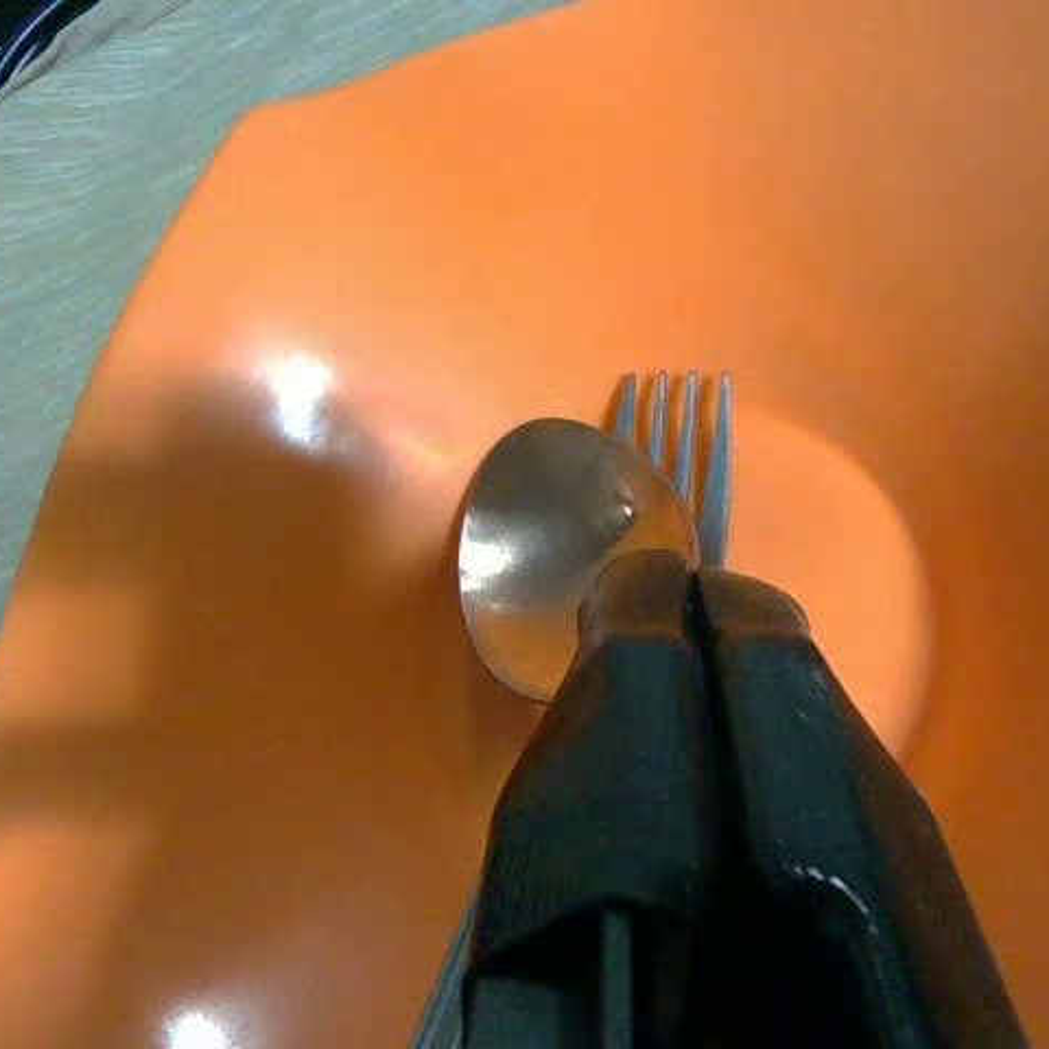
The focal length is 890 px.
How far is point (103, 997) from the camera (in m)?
0.117
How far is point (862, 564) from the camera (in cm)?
14.3
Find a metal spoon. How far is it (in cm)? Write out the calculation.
Pixel: (545, 549)
Endpoints: (467, 627), (642, 455)
Size in pixels = √((642 − 467)² + (627 − 455)²) = 245 px
Real size ≈ 4.3 cm
Depth = focal length × real size / size in pixels = 890 × 4.3 / 245 = 15.6 cm
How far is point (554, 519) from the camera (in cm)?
15.8
